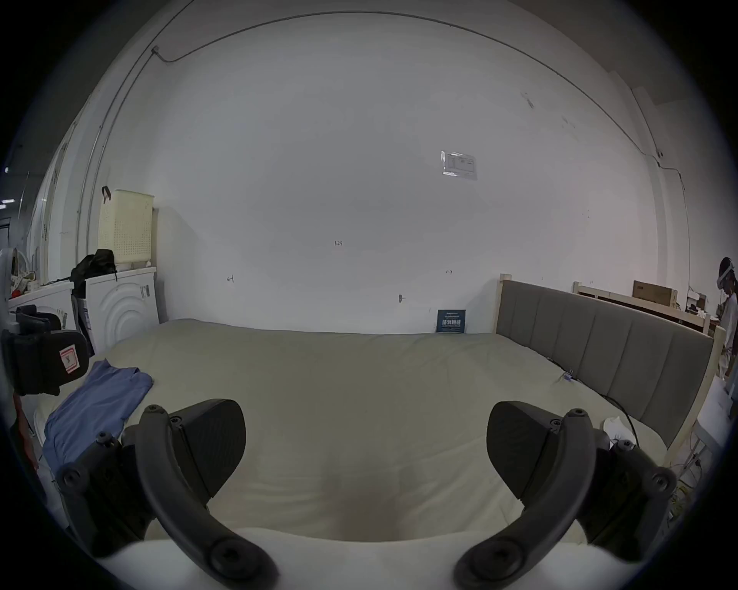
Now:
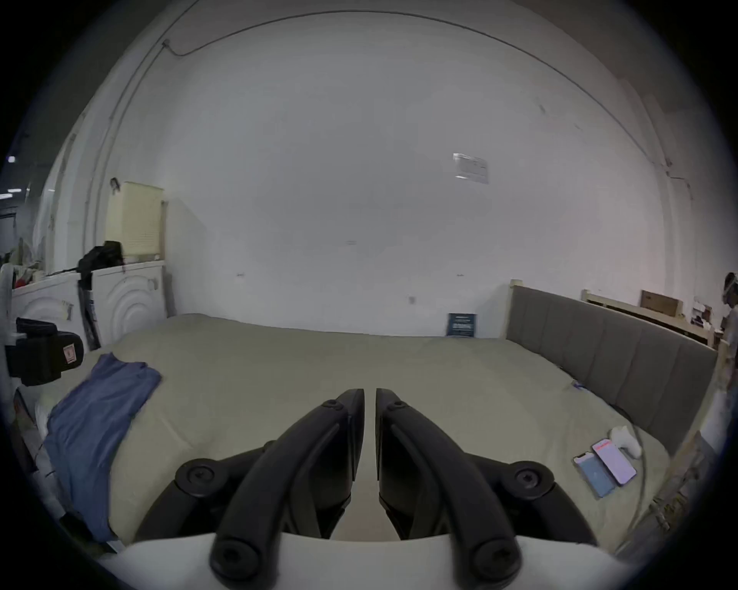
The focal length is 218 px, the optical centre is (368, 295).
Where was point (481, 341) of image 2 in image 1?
[470, 336]
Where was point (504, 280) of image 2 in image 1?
[493, 275]
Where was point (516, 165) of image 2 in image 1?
[502, 160]
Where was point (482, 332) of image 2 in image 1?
[472, 327]
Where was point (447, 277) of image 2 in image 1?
[435, 274]
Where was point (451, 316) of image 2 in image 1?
[440, 312]
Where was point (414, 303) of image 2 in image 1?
[403, 301]
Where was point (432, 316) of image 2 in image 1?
[421, 313]
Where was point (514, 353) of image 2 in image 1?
[505, 348]
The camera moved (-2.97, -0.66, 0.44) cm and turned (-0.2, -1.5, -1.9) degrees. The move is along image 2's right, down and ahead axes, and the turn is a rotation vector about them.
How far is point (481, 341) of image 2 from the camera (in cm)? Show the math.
Match in image 1: (470, 336)
Lens distortion: too large to triangulate
Estimated depth ≈ 102.8 cm
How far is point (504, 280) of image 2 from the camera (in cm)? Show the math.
Match in image 1: (493, 275)
Lens distortion: too large to triangulate
Estimated depth ≈ 113.4 cm
